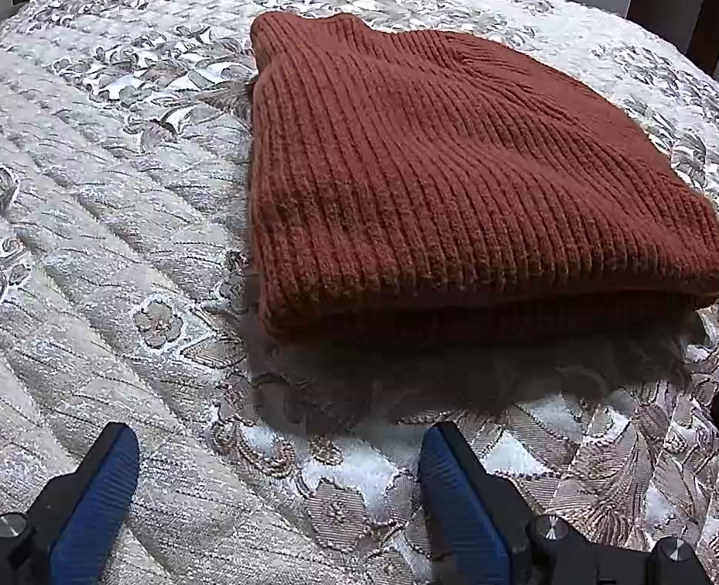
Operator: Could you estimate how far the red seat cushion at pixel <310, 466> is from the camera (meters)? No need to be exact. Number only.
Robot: Not visible
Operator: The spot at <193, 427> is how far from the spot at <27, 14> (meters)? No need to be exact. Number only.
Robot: 0.51
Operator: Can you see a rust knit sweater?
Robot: Yes
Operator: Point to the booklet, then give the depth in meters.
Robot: Not in the image
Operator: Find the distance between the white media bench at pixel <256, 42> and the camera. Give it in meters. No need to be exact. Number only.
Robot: Not in this picture
